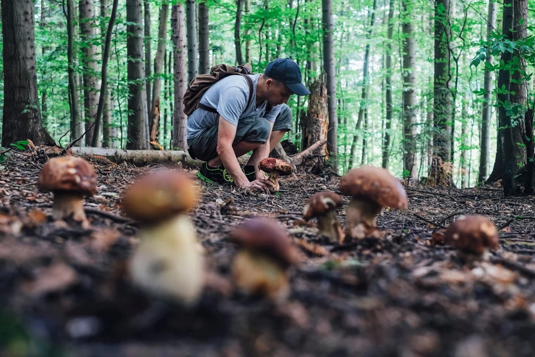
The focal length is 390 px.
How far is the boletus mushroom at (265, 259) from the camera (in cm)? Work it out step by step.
Edge pixels: (270, 218), (270, 298)
Real size ≈ 32.6 cm
Size in pixels = 298 - 218 = 80 px
Depth = focal length * real size / size in pixels = 390 * 32.6 / 80 = 158.9 cm
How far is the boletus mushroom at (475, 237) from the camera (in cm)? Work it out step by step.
Edge pixels: (444, 237), (498, 237)
Real size ≈ 33.2 cm
Size in pixels = 498 - 444 = 54 px
Depth = focal length * real size / size in pixels = 390 * 33.2 / 54 = 239.8 cm
